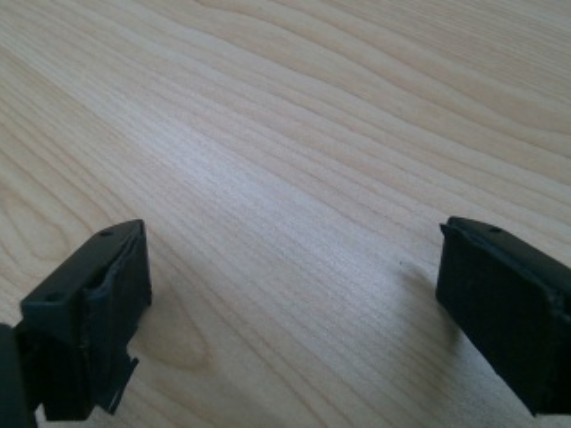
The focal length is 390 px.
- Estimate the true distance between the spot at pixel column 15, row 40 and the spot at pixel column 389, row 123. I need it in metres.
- 0.149 m or so.
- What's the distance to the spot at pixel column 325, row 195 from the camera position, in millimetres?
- 121 mm.
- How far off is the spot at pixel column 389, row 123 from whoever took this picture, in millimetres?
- Approximately 136 mm.
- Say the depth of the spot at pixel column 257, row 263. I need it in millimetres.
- Somewhere near 109 mm.
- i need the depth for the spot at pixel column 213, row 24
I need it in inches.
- It's about 6.2 in away.
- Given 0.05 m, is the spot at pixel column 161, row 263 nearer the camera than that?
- nope
